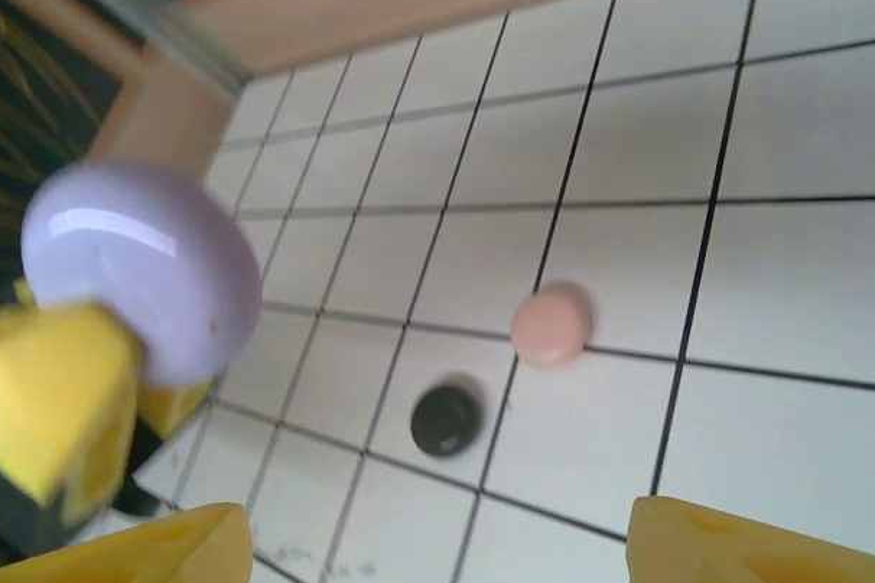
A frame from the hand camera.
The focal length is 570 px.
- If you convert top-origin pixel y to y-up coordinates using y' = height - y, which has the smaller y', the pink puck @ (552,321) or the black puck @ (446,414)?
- The black puck
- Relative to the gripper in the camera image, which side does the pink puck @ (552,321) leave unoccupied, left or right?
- Left
